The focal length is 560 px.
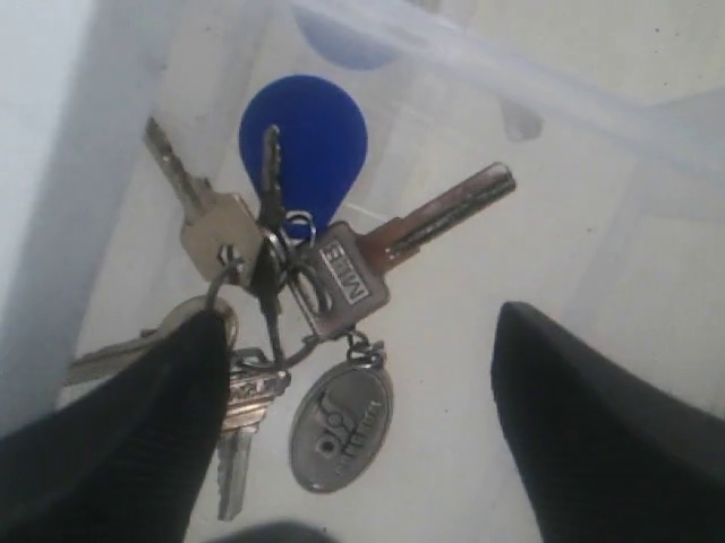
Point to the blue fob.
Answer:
[303,140]

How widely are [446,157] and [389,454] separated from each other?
15.4 centimetres

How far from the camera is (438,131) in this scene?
27.5 centimetres

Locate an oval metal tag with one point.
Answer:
(339, 425)

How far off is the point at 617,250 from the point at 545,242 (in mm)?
33

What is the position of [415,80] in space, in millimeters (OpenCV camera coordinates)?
(27, -82, 275)

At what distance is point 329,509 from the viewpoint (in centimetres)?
28.9

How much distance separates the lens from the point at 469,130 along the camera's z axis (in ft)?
0.90

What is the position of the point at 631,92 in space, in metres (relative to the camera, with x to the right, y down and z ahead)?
(0.125, -0.071, 0.260)

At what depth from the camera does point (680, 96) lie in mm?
256

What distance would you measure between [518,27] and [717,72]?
0.09m

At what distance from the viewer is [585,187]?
0.27 metres

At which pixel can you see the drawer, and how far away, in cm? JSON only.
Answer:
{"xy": [453, 306], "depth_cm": 27.9}

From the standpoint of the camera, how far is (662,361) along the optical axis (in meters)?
0.26

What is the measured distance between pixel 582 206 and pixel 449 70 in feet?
0.30

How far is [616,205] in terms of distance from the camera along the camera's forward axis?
26.4cm

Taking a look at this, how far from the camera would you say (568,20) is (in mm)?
263
